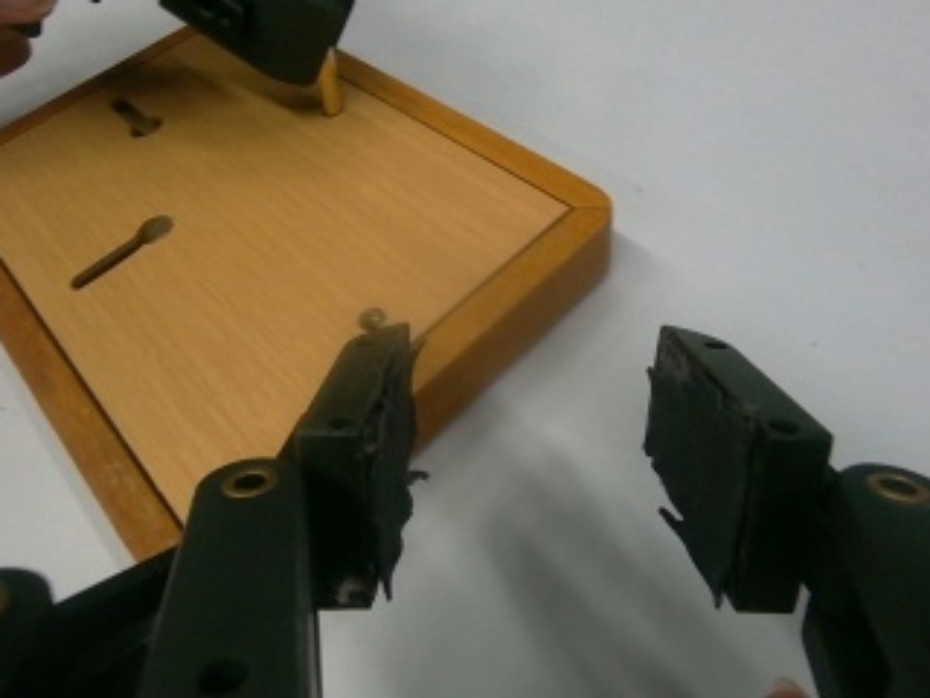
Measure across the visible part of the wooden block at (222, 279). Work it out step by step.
Actual size ≈ 12.0 cm
Opposite edges: (31, 385), (490, 133)
Size in pixels = √((490 − 31)² + (385 − 133)²) = 524 px
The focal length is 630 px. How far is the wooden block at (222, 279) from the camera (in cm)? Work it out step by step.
Distance from the camera = focal length × actual size ÷ size in pixels = 630 × 12.0 ÷ 524 = 14.4 cm
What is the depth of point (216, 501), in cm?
6.4
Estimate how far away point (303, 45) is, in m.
0.148
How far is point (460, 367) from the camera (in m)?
0.125
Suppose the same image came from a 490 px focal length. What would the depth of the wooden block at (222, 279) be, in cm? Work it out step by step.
Distance from the camera = focal length × actual size ÷ size in pixels = 490 × 12.0 ÷ 524 = 11.2 cm
